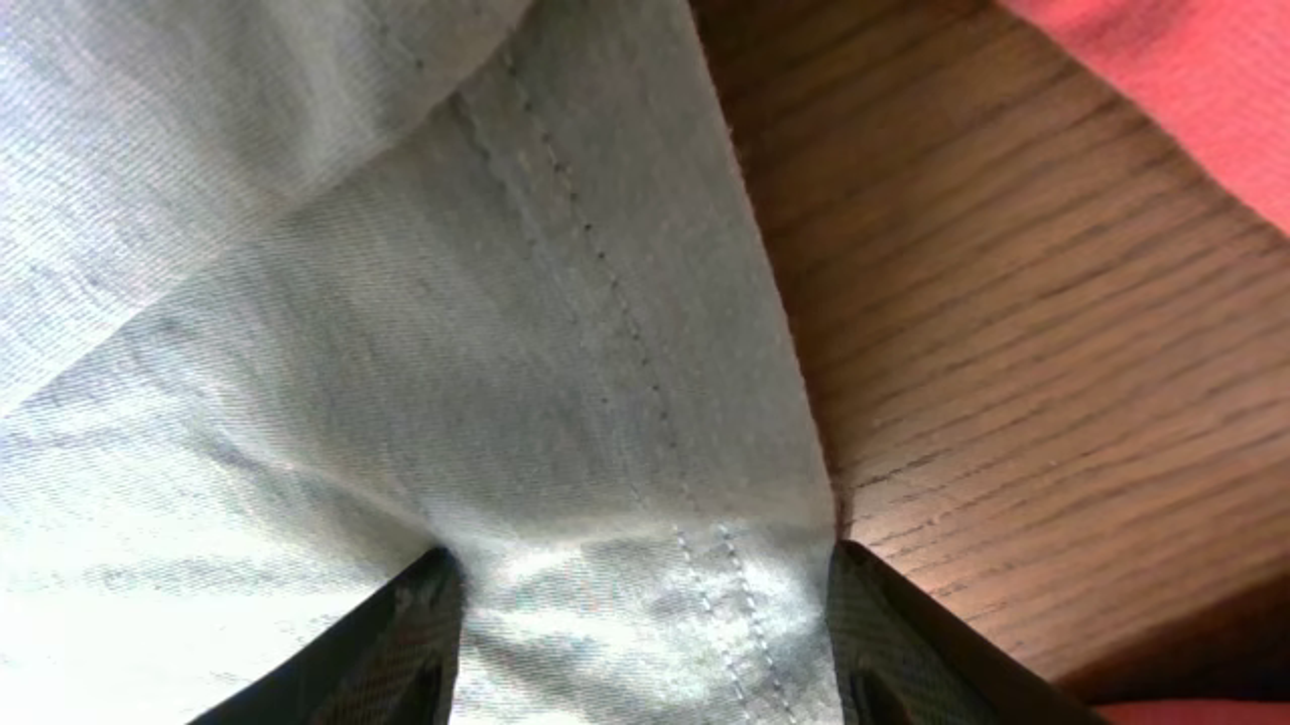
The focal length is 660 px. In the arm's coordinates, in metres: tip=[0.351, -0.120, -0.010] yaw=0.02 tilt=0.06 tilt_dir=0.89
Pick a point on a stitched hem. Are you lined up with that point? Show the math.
Stitched hem: pixel (607, 303)
Spot straight below the gripper: (637, 597)
Error right in the image: about -0.003 m
Error up in the image: about 0.046 m
Image right, in the arm's axes = (cos(yaw), sin(yaw)) = (cos(0.02), sin(0.02)) = (1.000, 0.020)
Image up, in the arm's axes = (-sin(yaw), cos(yaw)) = (-0.020, 1.000)
Move = error right * image right + error up * image up = -0.003 * (1.000, 0.020) + 0.046 * (-0.020, 1.000) = (-0.004, 0.046) m
Target = tip + move = (0.351, -0.120) + (-0.004, 0.046) = (0.347, -0.074) m
Length of the move = sqrt((-0.004)^2 + 0.046^2) = 0.046 m
Lined up (within 0.02 m)? 0.046 >= 0.02, so no
